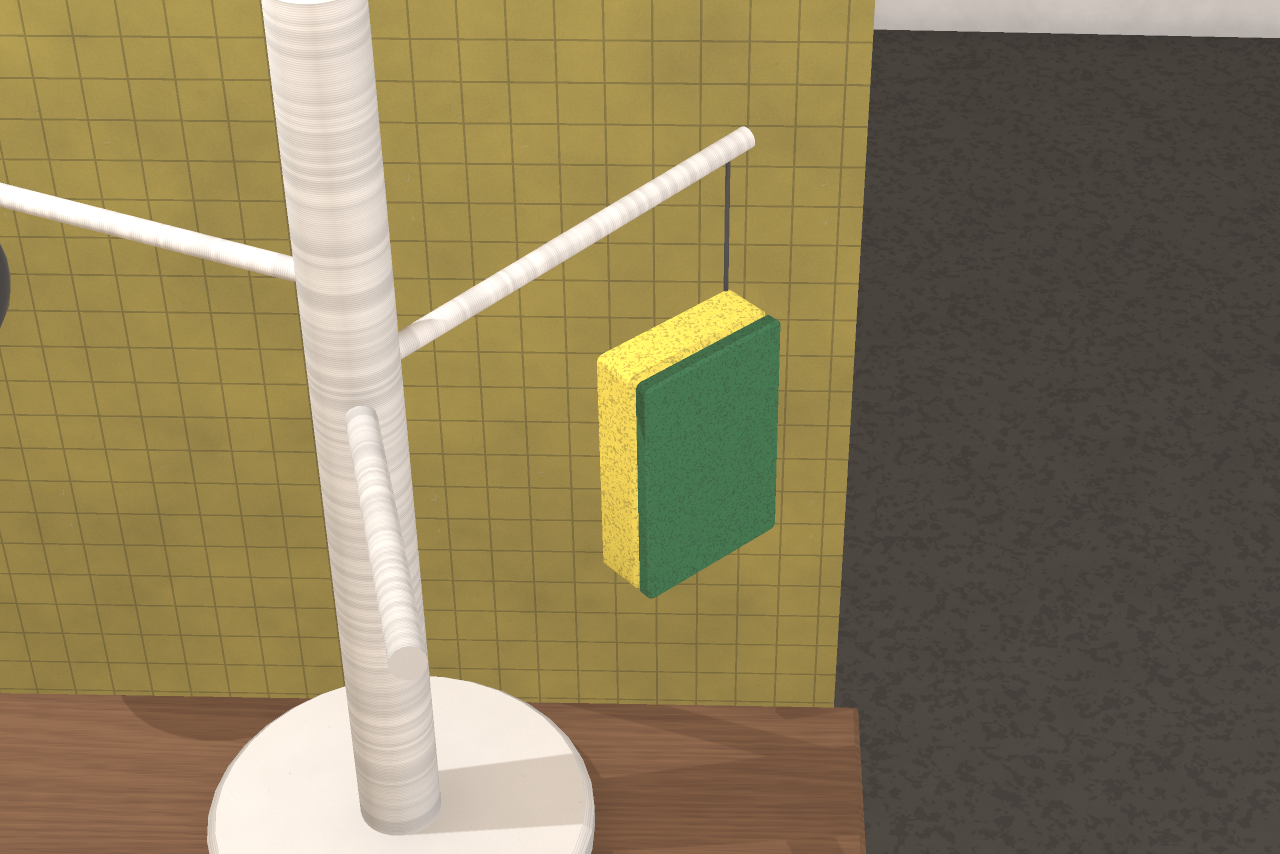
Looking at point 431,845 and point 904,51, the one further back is point 904,51.
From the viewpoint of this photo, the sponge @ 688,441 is 74.0 centimeters away.
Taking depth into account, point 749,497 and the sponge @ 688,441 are 4.7 centimeters apart.
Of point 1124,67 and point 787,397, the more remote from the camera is point 1124,67.
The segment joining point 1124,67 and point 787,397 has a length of 191.1 centimeters.
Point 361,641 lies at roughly 70.5 centimeters from the camera.
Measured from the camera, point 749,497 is 77.7 centimeters away.
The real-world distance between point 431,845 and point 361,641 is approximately 8.7 centimeters.
